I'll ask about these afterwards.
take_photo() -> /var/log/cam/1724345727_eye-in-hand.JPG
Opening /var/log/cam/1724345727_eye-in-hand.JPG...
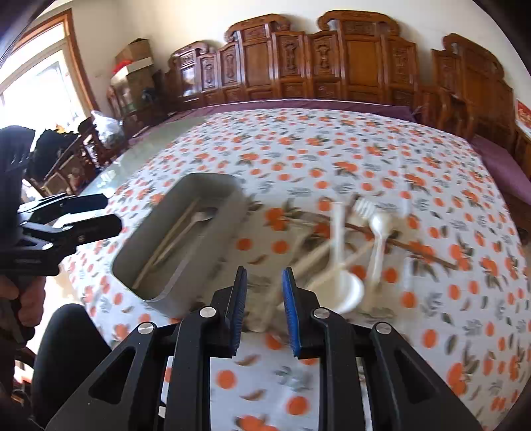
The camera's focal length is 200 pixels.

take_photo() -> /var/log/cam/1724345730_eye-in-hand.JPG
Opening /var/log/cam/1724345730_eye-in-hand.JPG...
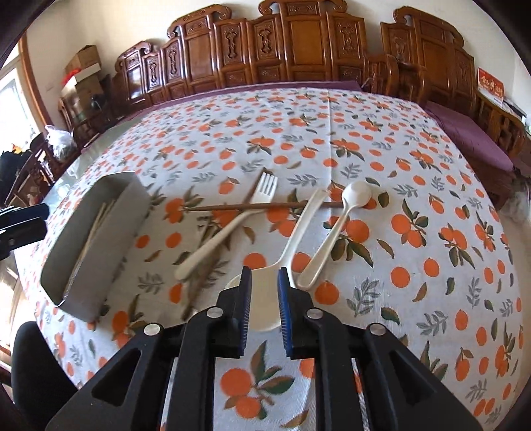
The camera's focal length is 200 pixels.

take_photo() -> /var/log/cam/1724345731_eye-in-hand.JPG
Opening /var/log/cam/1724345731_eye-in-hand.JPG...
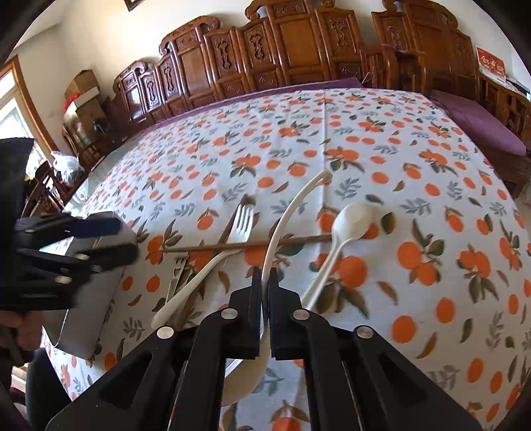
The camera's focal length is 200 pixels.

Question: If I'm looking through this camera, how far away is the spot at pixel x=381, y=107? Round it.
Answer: 33 centimeters.

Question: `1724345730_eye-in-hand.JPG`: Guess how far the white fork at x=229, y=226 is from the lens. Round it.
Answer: 21 centimeters.

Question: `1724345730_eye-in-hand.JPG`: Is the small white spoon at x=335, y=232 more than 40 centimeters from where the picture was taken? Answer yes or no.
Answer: No.

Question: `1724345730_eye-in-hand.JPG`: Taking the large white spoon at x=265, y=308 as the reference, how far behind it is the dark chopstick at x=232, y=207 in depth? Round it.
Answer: 8 centimeters.

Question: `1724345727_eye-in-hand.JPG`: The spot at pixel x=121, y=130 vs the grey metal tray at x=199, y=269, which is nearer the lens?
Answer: The grey metal tray at x=199, y=269.

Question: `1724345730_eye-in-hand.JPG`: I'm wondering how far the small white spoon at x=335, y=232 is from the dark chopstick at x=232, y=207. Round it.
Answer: 12 centimeters.

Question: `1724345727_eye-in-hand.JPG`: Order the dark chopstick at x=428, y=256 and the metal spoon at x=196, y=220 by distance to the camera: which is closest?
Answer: The dark chopstick.

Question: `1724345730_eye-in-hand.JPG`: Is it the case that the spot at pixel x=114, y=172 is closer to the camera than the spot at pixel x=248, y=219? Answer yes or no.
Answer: No.

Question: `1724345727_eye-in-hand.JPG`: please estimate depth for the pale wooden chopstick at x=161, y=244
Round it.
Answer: 29 centimeters.

